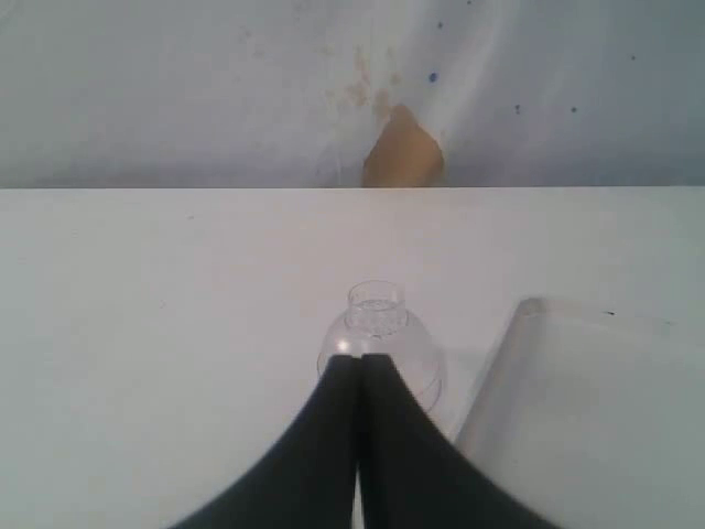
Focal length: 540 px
<question>Judging from the image, how far is the spot at (x=409, y=187) from the spot at (x=700, y=170)? (Unit: mm)</question>
<answer>I'd say 379 millimetres.</answer>
<question>Judging from the image, how far is the spot at (x=322, y=204) from the spot at (x=377, y=169)? (Unit: mm)</question>
<answer>I'd say 114 millimetres.</answer>
<question>Judging from the image, how far is the spot at (x=420, y=473) from the spot at (x=689, y=343)? (Unit: mm)</question>
<answer>I'd say 436 millimetres.</answer>
<question>camera-to-spot at (x=377, y=169) minus camera-to-spot at (x=689, y=343)? (Unit: mm)</question>
<answer>By about 318 millimetres.</answer>
<question>Which is nearer to the camera, would you say: the spot at (x=420, y=473) or the spot at (x=700, y=170)?</question>
<answer>the spot at (x=420, y=473)</answer>
<question>What's the range from the camera to the spot at (x=322, y=204)? (Unit: mm)</question>
<answer>Depth: 672 millimetres.</answer>
<question>Estimate the distance between the camera and the spot at (x=409, y=187). (Unit: mm)</question>
<answer>Looks like 738 millimetres.</answer>
<question>Find the distance between the spot at (x=299, y=60) and the camera. (Unit: mm)</question>
<answer>Roughly 680 millimetres.</answer>
